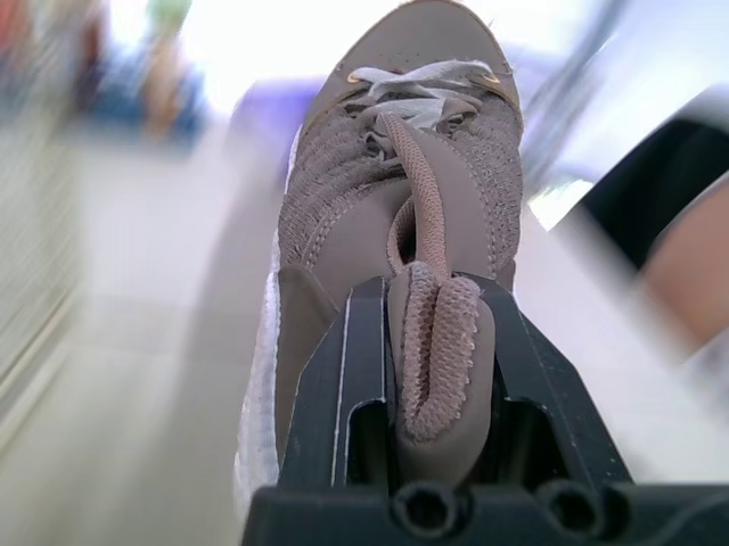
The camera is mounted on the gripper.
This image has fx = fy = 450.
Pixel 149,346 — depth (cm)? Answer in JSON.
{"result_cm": 23.3}
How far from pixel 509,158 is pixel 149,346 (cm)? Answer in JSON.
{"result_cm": 19.9}
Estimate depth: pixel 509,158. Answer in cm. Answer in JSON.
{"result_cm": 13.6}
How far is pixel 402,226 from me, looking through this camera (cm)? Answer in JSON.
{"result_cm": 10.2}
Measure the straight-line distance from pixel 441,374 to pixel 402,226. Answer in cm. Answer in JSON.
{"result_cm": 4.7}
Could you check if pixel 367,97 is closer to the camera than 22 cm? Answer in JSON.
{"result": true}
